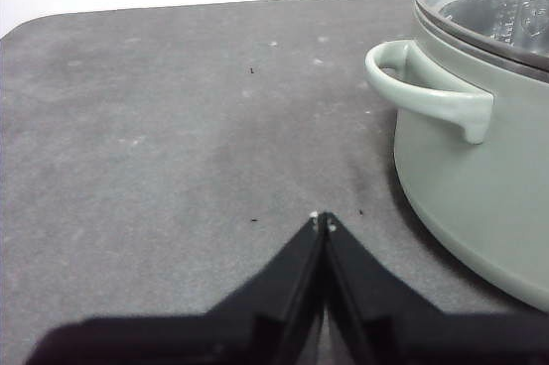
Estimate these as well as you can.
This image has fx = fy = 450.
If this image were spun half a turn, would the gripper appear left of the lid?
no
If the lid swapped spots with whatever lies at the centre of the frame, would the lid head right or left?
left
